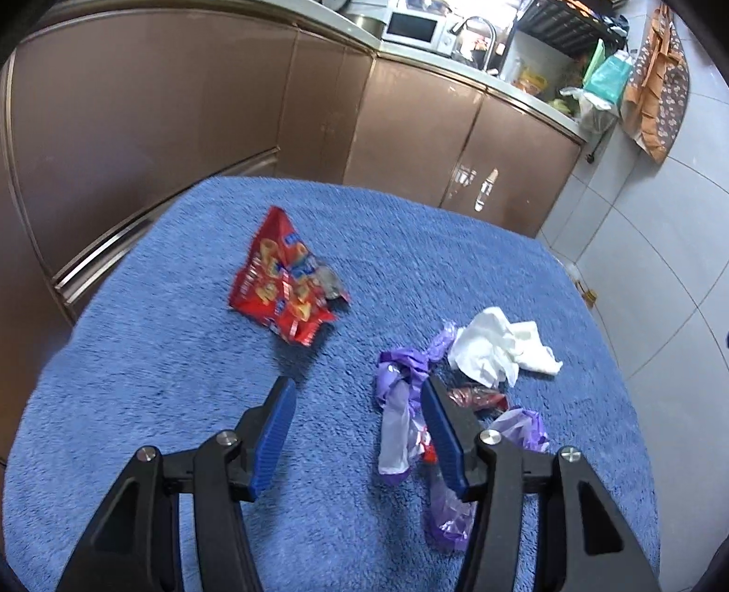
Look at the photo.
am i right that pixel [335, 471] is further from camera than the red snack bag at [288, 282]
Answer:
no
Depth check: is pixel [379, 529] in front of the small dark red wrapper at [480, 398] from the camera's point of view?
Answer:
yes
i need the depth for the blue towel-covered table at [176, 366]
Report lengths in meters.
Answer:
0.154 meters
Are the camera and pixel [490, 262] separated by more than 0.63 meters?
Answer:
no
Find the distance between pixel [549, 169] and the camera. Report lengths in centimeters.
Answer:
91.4 centimeters
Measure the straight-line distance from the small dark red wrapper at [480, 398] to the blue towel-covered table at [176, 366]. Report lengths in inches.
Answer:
7.9 inches
